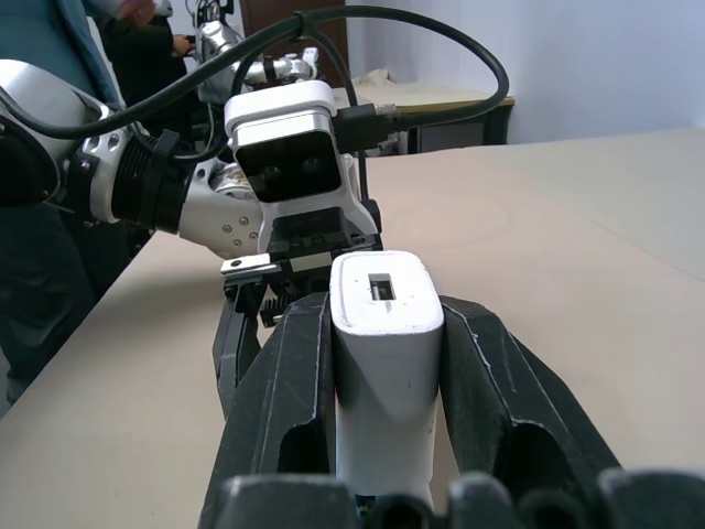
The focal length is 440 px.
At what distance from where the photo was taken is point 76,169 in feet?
0.829

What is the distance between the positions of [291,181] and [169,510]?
13.7 cm

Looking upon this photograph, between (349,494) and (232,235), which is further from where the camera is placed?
(232,235)

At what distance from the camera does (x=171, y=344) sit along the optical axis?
0.276 m

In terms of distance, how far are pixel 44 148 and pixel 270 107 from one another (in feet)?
0.509

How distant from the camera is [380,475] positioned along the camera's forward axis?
97 millimetres

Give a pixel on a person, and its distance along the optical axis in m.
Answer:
(62, 43), 0.887 m

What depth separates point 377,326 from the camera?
0.081 meters

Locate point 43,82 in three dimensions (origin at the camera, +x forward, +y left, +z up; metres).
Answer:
(0.255, 0.175, 0.106)

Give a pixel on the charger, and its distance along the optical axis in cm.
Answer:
[386,363], 8.3 cm

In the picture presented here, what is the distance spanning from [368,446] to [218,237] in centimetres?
21.8

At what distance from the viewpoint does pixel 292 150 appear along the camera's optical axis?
165mm

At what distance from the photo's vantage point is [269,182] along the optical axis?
177 millimetres

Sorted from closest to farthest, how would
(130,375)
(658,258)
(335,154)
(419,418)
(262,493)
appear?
(262,493) < (419,418) < (335,154) < (130,375) < (658,258)

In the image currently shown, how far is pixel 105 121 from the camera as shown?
178 millimetres

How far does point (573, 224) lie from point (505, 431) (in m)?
0.408

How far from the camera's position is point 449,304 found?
0.291 feet

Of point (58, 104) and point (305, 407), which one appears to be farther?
point (58, 104)

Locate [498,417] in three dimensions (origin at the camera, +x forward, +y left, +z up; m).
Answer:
(0.062, -0.022, -0.021)
